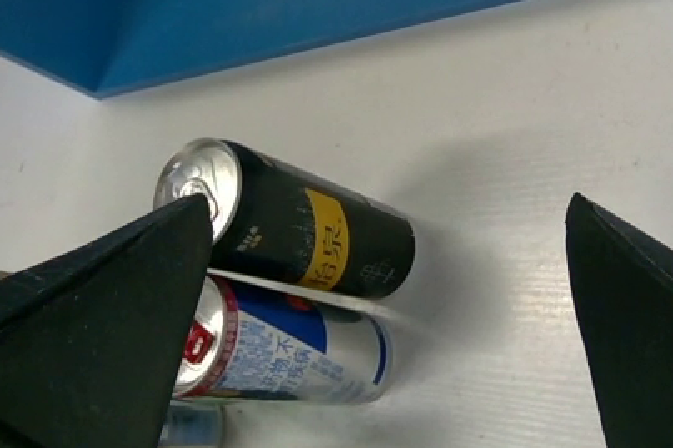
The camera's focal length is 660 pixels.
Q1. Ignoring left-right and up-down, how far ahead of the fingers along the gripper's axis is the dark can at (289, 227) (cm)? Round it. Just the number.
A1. 7

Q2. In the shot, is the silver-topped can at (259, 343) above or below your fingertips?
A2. below

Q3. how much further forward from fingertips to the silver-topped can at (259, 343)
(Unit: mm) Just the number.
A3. 29

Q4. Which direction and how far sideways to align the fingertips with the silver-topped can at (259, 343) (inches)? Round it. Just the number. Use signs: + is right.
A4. -2

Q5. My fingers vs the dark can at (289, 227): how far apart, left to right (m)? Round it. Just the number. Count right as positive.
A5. -0.05

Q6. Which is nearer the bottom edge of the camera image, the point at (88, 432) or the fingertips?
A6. the point at (88, 432)

